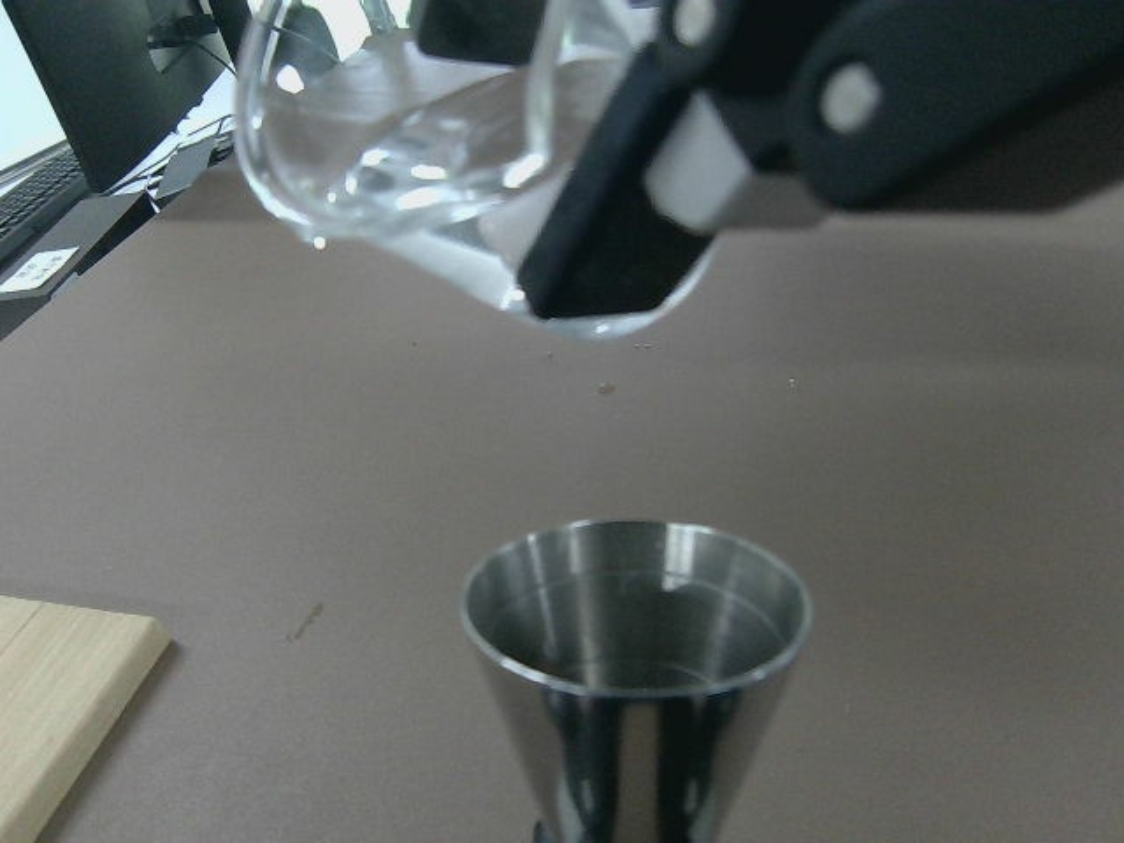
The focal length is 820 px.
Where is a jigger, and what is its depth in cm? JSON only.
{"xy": [638, 641], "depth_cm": 13.6}
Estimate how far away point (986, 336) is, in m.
0.457
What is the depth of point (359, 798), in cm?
30.3
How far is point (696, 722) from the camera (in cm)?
9.8
